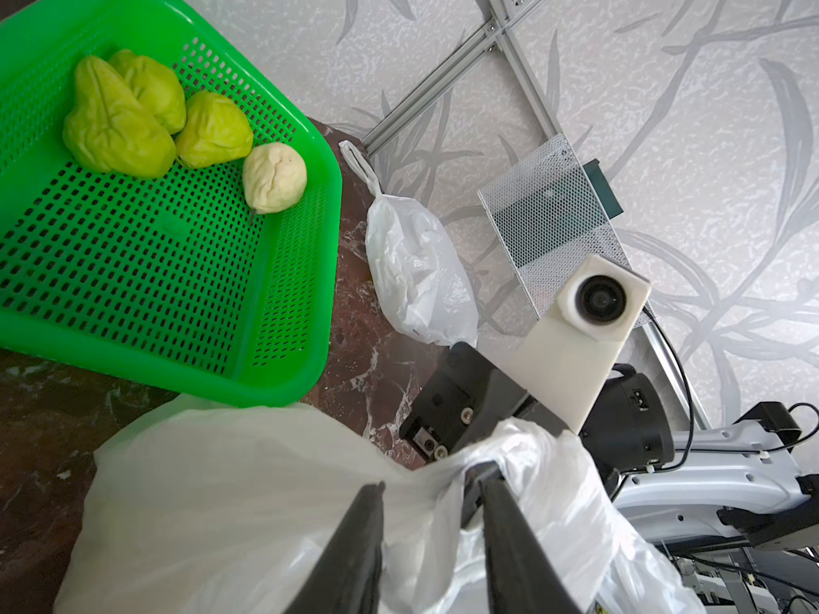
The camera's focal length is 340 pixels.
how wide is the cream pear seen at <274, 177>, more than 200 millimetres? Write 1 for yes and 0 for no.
0
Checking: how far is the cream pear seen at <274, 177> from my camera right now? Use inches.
approximately 16.7 inches
